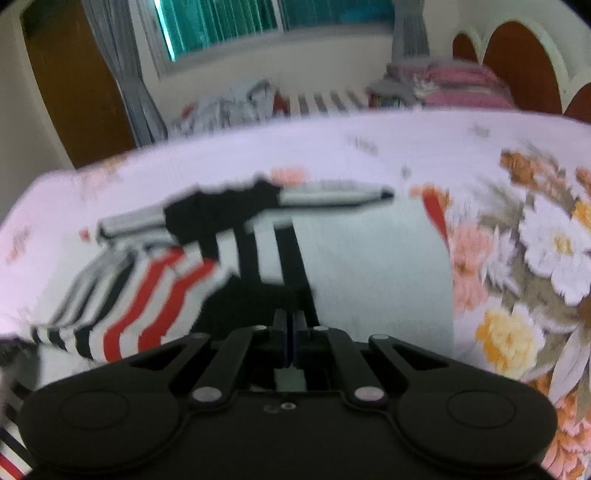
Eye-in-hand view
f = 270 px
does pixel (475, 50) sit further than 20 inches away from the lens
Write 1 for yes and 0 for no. 1
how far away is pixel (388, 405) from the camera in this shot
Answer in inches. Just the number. 2.1
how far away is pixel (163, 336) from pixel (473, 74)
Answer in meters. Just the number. 1.233
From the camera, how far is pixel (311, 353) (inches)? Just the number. 3.6
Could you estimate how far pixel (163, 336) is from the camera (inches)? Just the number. 7.8
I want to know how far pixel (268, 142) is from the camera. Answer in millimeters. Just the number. 430
